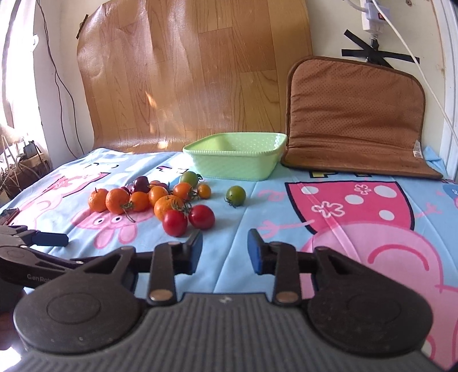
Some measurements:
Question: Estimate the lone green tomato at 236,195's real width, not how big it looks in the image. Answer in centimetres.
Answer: The lone green tomato at 236,195: about 2.7 centimetres.

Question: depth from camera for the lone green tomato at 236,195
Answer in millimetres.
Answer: Depth: 274 millimetres.

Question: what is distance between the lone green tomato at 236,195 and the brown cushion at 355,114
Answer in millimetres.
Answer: ~368 millimetres

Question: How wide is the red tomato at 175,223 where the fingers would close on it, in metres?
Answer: It's about 0.029 metres across.

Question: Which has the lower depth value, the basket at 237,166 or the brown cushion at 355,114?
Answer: The basket is nearer.

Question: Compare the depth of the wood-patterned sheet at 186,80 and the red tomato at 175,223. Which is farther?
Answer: It would be the wood-patterned sheet.

